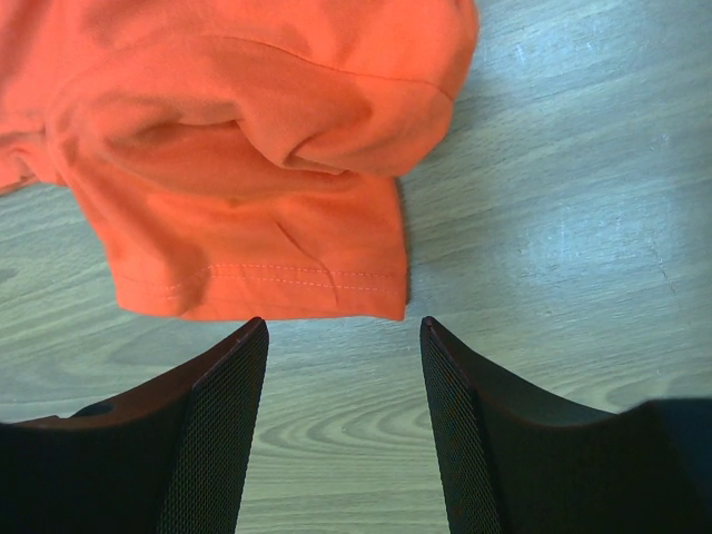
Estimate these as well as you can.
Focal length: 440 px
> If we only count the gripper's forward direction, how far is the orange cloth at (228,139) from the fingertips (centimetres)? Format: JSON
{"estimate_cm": 6.0}
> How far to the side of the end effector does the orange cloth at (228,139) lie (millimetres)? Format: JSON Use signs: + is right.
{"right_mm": -42}
